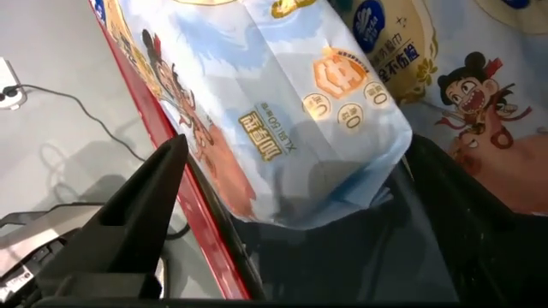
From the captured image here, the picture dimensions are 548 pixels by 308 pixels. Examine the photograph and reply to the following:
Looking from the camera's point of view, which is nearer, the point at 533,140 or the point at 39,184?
the point at 533,140

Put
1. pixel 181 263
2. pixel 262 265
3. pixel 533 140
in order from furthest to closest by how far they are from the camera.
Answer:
1. pixel 181 263
2. pixel 262 265
3. pixel 533 140

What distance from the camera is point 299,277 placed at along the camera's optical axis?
0.19 metres

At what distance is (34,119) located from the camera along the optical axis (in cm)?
106.8

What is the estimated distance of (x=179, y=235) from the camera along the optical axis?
1038 millimetres

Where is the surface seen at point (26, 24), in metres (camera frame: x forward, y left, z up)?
(1.104, 0.963, 0.506)

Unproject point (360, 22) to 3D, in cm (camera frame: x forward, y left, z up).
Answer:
(18.3, -5.7, 8.5)

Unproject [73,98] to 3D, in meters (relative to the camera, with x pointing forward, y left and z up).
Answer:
(1.094, 0.775, 0.213)

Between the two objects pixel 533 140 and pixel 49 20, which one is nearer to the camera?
pixel 533 140

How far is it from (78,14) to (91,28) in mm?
76

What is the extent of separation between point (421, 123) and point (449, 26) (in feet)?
0.18

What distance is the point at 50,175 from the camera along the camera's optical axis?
1.05 metres

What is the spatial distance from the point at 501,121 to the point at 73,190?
49.76 inches

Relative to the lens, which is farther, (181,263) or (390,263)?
(181,263)

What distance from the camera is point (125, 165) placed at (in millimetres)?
1082

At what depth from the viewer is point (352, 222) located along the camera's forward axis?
0.20m

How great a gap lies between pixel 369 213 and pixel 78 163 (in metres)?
1.18

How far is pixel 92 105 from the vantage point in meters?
1.10

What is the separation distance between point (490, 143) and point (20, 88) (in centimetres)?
143.5

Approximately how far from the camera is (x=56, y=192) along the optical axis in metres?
1.05

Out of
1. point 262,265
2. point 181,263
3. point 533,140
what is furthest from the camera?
point 181,263

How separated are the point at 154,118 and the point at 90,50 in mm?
1175

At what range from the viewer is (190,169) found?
200 millimetres
